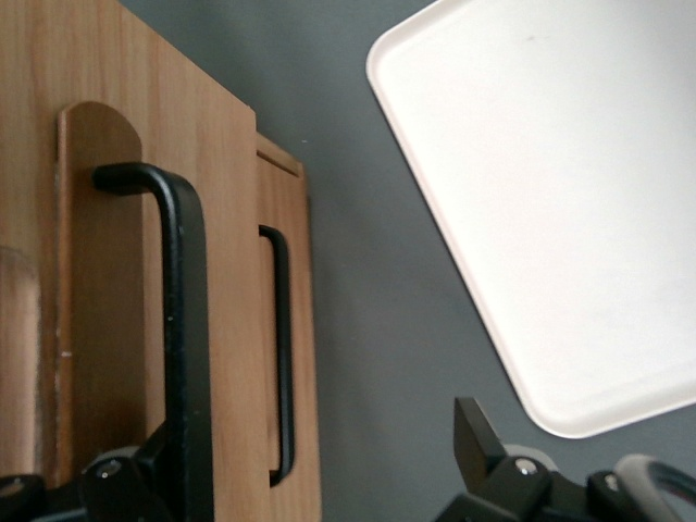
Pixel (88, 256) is 269 millimetres above the table.
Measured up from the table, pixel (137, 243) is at 247 millimetres.
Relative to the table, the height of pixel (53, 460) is 281 millimetres.
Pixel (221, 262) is 192 millimetres above the table.
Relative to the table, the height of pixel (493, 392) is 0 millimetres.
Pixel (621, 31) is 0 millimetres above the table.
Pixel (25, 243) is 285 millimetres above the table.
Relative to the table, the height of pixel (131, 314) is 252 millimetres.
